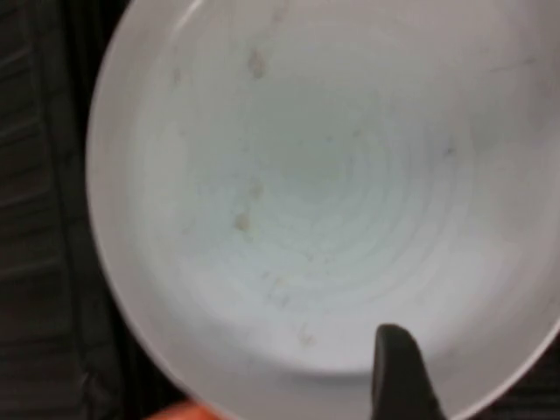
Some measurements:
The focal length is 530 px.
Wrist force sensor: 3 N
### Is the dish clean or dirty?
Dirty

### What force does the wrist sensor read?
3 N

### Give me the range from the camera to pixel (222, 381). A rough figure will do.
215 mm

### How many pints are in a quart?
Two pints

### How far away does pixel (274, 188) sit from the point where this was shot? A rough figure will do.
227 mm

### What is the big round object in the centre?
A plate or shallow dish

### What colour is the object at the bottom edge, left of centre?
Orange-red

